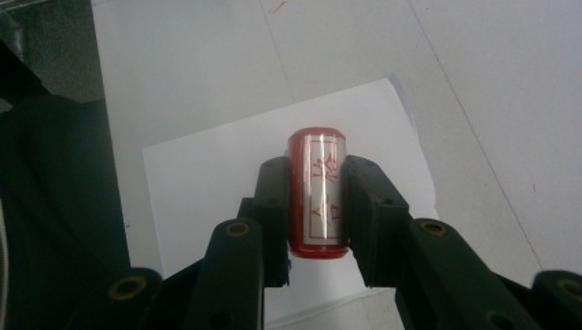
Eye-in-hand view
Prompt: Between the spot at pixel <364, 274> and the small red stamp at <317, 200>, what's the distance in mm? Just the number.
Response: 26

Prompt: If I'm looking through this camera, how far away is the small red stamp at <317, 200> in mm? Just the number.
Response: 94

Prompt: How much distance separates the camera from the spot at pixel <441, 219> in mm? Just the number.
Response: 155

